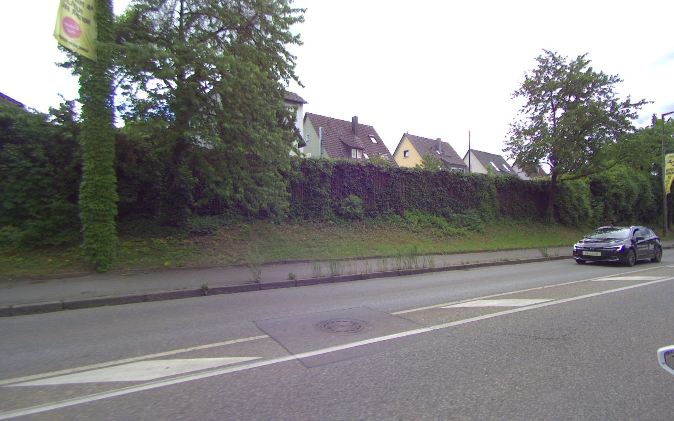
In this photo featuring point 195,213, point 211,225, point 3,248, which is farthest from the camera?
point 195,213

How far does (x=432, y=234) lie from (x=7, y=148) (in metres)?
16.0

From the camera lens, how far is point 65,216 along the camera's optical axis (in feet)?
31.3

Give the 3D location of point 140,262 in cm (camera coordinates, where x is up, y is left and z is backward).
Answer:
(-125, 524, -910)

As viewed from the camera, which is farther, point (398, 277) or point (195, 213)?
point (195, 213)

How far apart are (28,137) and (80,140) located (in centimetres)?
113

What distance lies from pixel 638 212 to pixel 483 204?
79.7 ft

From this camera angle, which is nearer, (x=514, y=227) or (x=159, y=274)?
(x=159, y=274)

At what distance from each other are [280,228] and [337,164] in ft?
15.6

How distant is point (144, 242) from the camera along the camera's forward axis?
34.3 feet

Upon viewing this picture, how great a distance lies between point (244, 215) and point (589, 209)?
88.5ft

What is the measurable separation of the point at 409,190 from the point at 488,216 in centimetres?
651

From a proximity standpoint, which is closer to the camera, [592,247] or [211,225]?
[211,225]

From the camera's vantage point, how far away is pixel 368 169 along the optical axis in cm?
1808

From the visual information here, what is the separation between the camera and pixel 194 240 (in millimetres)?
11298

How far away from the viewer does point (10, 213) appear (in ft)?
30.4

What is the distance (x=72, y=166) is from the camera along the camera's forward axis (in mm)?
10400

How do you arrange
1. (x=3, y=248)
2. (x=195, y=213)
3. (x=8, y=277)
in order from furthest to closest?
(x=195, y=213) > (x=3, y=248) > (x=8, y=277)

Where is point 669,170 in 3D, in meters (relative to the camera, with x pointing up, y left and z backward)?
(3.58, -29.10, -30.48)

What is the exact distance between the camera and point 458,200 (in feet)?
71.5

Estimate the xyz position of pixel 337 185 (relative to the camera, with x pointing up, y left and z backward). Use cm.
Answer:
(132, 13, -1704)

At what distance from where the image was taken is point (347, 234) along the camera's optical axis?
589 inches

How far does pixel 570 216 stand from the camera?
2594 cm
